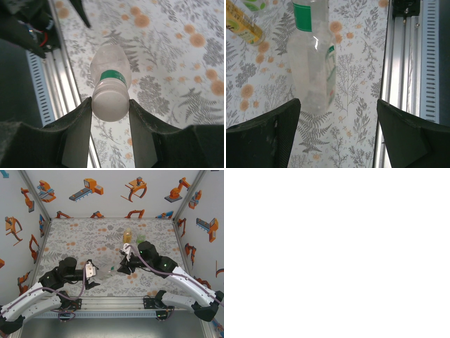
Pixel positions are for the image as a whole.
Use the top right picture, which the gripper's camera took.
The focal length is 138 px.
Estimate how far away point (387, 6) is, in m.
0.40
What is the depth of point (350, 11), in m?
0.42
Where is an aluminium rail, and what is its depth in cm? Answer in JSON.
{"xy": [404, 52], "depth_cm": 35.9}
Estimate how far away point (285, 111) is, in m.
0.11
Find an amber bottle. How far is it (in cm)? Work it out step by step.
Location: (243, 22)
Edge pixels: (233, 32), (247, 16)
Size in pixels = √((247 - 233)² + (32 - 16)²) = 21 px
Real size ≈ 5.7 cm
Depth = focal length × real size / size in pixels = 138 × 5.7 / 21 = 37.5 cm
